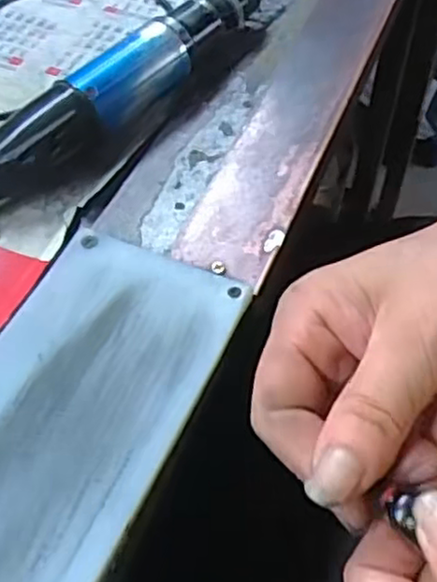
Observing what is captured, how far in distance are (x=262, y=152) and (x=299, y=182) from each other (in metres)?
0.031

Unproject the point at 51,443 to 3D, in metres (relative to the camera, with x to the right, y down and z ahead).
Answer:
(-0.066, 0.061, 0.279)

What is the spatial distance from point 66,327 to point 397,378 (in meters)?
0.161

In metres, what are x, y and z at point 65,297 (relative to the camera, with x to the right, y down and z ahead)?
(-0.071, 0.003, 0.323)

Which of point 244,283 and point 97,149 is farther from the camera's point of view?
point 97,149

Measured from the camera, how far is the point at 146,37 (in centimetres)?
38.0

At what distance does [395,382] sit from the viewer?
0.207 metres

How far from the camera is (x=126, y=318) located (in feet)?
1.030

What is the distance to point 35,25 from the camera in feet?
1.520

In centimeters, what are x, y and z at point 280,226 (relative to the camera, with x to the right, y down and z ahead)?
(3.1, -3.2, 34.6)

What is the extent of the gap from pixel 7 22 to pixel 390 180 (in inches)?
31.35

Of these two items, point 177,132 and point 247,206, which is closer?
point 247,206

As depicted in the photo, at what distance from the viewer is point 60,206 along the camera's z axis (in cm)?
36.2

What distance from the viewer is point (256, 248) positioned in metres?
0.339

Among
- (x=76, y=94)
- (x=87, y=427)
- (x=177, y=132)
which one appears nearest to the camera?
(x=87, y=427)

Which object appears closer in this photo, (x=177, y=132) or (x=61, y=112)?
(x=61, y=112)

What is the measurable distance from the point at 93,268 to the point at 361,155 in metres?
0.816

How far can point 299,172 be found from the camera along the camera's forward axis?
0.366 metres

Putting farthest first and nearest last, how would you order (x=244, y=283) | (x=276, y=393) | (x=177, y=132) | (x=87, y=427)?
(x=177, y=132) > (x=244, y=283) > (x=87, y=427) > (x=276, y=393)

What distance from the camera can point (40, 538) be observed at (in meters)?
0.259

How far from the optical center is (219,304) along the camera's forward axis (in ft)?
1.031

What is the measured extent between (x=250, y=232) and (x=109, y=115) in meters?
0.102

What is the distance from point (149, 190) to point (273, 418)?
0.181m
